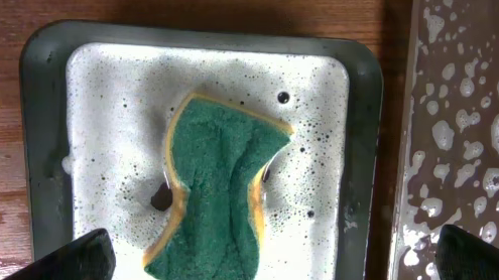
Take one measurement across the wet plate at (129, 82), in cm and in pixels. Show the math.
True span: about 19.7 cm
Opposite edges: (49, 161), (371, 185)
Apparent span = sqrt((371 - 49)^2 + (185 - 161)^2) = 323 px
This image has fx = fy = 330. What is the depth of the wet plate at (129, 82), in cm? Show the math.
Depth = focal length * true span / apparent span = 330 * 19.7 / 323 = 20.1 cm
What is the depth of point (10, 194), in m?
0.200
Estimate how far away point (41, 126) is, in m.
0.175
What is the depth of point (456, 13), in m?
0.235
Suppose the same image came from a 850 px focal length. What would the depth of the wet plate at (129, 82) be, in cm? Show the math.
Depth = focal length * true span / apparent span = 850 * 19.7 / 323 = 51.8 cm
